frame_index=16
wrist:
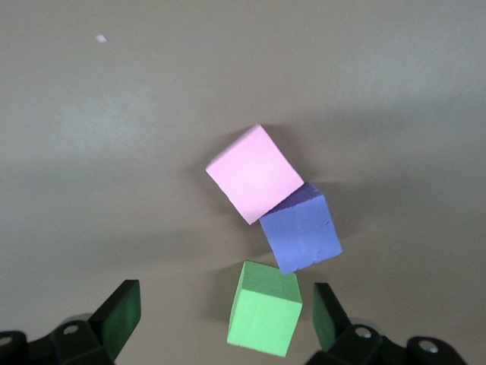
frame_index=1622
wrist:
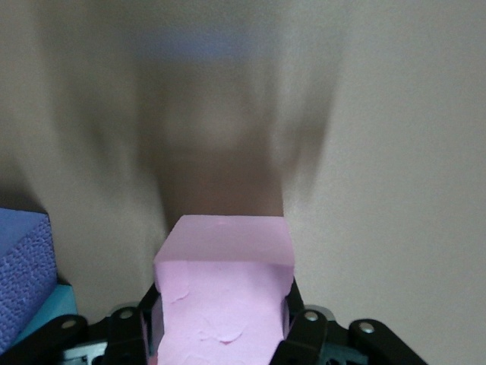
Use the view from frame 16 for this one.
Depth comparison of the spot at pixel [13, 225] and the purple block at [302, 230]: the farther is the spot at pixel [13, 225].
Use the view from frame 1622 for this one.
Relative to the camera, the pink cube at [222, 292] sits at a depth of 12.8cm.
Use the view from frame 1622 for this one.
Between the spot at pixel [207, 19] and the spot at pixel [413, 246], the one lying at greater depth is the spot at pixel [413, 246].
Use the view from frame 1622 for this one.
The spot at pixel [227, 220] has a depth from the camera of 17.3cm.
